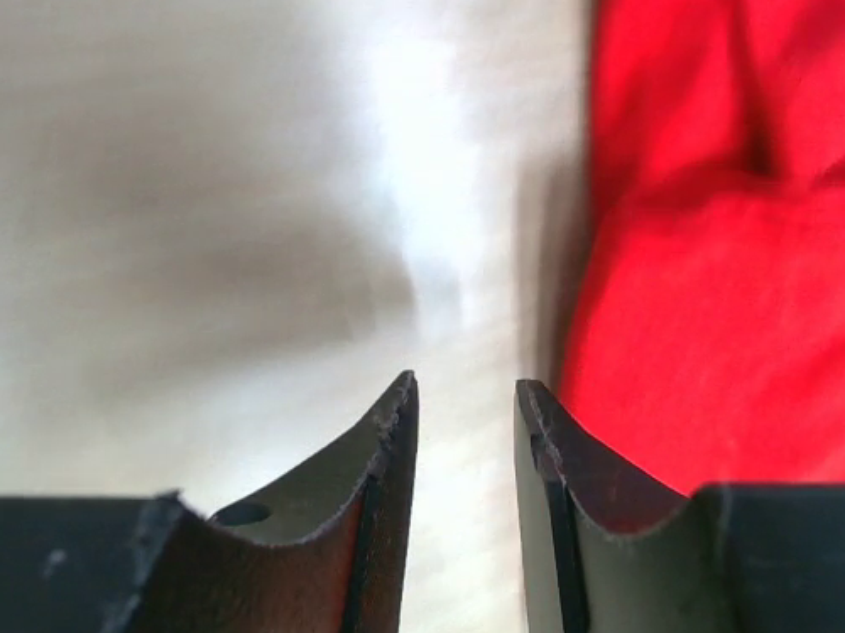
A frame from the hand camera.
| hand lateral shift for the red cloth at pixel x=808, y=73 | right by 8.9 centimeters |
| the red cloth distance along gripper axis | 7.6 centimeters |
